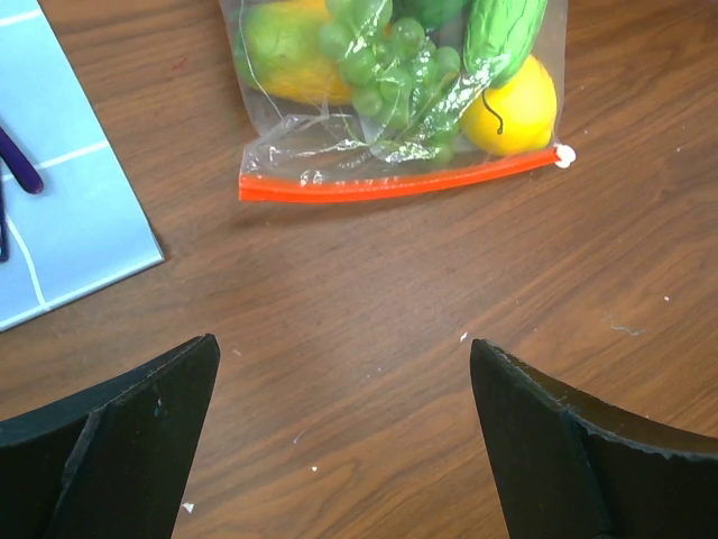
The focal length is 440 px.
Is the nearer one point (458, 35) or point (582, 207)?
point (458, 35)

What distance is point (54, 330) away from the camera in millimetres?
270

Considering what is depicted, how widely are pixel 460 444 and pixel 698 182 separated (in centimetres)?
33.4

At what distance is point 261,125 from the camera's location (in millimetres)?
264

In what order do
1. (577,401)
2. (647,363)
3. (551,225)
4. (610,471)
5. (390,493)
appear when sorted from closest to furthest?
(610,471) → (577,401) → (390,493) → (551,225) → (647,363)

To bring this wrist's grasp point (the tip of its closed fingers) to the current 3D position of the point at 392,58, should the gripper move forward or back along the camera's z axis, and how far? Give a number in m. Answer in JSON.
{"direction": "forward", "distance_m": 0.086}

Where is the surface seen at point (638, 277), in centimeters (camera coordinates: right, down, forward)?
(24.9, 0.4, 39.6)

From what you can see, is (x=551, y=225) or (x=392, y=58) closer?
(x=392, y=58)

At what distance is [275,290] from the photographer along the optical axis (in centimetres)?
30.7

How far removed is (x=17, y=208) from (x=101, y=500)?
0.25 metres

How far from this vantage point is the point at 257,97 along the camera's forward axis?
255mm

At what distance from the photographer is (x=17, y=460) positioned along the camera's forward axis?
0.06m

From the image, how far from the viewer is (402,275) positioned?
33.3cm

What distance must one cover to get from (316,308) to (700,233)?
375 mm

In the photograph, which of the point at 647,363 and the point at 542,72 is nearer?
the point at 542,72

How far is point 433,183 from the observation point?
0.29m

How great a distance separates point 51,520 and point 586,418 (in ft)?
0.30

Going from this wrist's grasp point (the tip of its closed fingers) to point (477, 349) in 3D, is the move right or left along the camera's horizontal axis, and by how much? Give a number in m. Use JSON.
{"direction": "right", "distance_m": 0.044}

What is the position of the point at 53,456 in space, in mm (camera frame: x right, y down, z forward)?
(-50, 29, 69)

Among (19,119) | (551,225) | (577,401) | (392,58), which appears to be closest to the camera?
(577,401)

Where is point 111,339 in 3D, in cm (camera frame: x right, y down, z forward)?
(-16.4, 4.3, 27.9)

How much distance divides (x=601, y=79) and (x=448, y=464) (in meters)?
0.35

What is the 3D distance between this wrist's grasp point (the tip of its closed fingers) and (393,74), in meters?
0.16

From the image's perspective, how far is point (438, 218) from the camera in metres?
0.34

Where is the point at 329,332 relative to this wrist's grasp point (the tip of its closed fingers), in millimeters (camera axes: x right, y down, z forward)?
(-19, 19, 171)

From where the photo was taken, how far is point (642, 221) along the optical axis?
39.5cm

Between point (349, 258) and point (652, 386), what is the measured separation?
31.4cm
